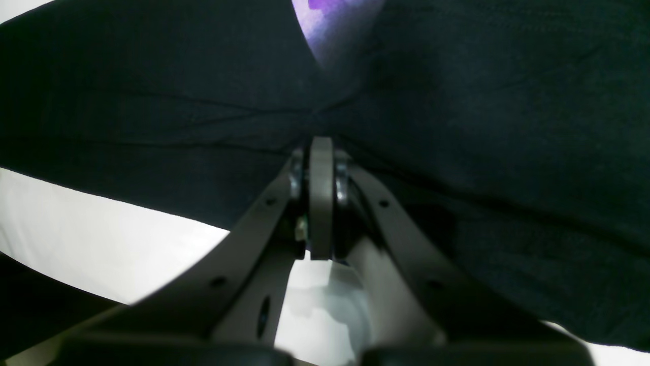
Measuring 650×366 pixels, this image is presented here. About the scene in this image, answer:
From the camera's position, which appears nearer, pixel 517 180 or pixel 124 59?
pixel 517 180

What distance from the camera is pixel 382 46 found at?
163mm

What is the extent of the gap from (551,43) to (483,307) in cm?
15.6

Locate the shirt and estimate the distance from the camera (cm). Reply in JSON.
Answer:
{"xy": [153, 101], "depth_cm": 21.3}

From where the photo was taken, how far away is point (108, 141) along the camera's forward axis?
0.761ft

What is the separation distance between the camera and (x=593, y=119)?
0.141m

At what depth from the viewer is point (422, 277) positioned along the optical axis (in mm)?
59

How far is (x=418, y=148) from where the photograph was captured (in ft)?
0.520

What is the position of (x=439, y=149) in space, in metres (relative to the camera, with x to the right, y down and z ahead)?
(0.066, -0.019, 0.161)

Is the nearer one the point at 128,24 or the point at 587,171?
the point at 587,171

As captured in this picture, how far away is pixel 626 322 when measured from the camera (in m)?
0.146

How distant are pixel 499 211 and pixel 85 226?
1.110 feet

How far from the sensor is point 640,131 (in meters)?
0.136

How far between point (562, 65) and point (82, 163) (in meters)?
0.355

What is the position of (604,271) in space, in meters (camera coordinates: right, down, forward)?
(0.149, 0.047, 0.147)

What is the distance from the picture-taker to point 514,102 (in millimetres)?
150

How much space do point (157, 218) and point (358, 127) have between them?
18.2cm
